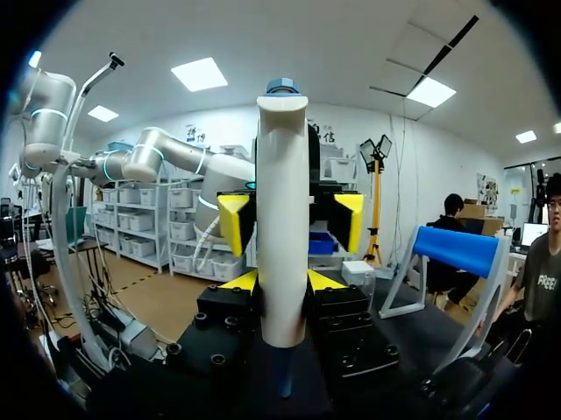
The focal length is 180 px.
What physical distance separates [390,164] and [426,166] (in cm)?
79.5

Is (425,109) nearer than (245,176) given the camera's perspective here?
No

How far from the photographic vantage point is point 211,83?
1916mm

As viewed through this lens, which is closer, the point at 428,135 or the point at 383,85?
the point at 383,85

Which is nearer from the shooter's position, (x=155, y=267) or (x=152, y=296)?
(x=152, y=296)

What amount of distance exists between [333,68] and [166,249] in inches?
129.86

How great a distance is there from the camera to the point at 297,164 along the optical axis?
0.267 feet

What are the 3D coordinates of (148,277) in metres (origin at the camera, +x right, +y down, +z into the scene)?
(-1.822, 0.984, 1.849)

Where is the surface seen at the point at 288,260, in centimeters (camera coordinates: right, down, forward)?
(0.2, 2.6, 8.4)

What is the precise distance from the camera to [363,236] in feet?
7.92

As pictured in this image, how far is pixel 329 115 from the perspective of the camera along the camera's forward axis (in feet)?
8.19

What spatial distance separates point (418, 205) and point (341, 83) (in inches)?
85.68

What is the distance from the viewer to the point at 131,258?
2.30 metres

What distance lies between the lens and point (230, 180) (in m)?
0.32

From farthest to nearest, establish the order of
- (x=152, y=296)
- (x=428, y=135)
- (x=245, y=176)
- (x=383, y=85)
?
1. (x=428, y=135)
2. (x=383, y=85)
3. (x=152, y=296)
4. (x=245, y=176)

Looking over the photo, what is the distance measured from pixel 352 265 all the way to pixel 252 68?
2226 millimetres

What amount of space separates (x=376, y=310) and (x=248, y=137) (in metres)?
2.62

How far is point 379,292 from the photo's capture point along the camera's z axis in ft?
1.80

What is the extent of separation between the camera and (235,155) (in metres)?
2.15

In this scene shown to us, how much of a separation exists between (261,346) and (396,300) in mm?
456

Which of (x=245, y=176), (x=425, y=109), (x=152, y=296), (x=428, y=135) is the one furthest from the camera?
(x=428, y=135)

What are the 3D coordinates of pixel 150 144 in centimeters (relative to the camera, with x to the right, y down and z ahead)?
(-43.7, -19.6, 46.5)

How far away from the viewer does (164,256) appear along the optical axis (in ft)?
7.39
